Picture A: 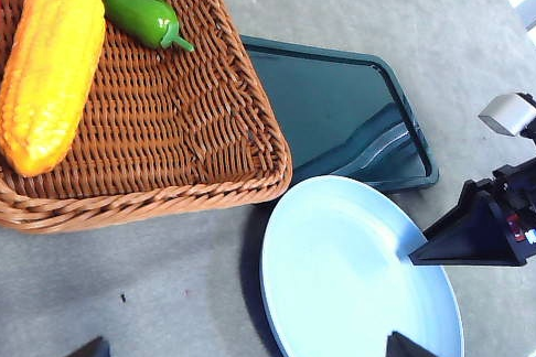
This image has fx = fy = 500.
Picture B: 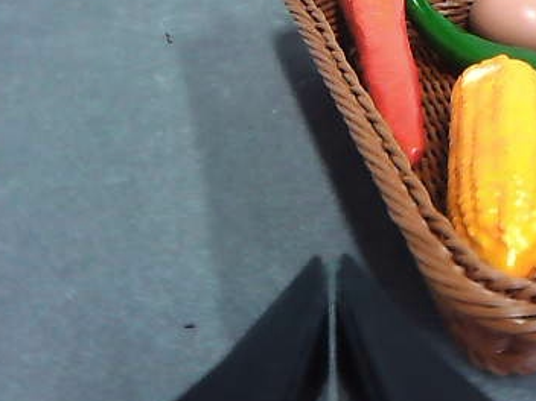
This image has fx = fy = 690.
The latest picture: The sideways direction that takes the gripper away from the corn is left.
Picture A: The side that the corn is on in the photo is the left.
